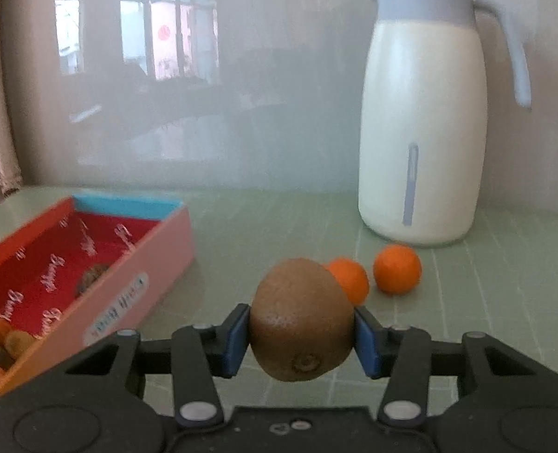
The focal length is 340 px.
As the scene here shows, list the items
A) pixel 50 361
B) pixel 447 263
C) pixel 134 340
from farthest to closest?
1. pixel 447 263
2. pixel 50 361
3. pixel 134 340

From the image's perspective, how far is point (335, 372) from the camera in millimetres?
203

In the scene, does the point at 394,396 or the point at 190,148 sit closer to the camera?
the point at 394,396

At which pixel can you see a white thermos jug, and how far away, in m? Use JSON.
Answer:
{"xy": [424, 115], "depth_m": 0.270}

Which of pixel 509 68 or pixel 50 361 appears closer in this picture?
pixel 50 361

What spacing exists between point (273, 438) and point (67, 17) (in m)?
0.72

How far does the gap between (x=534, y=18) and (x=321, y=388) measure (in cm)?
46.1

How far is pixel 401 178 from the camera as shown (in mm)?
300

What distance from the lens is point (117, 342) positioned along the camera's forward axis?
0.270 feet

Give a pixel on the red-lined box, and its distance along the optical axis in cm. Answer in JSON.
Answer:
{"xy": [45, 282], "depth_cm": 30.0}

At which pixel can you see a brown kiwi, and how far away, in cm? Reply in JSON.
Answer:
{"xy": [301, 325], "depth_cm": 11.3}

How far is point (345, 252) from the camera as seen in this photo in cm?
32.7

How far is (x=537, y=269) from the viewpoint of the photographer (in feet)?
0.87

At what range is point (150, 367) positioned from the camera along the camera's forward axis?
0.286ft

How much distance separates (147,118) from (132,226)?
0.799 feet

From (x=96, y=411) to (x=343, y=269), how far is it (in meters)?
0.20

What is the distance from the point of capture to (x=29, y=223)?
0.972ft

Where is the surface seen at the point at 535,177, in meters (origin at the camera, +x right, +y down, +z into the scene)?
(0.335, -0.067, 0.362)

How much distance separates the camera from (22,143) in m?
0.63

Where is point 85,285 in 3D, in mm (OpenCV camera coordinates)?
(-164, 48, 257)
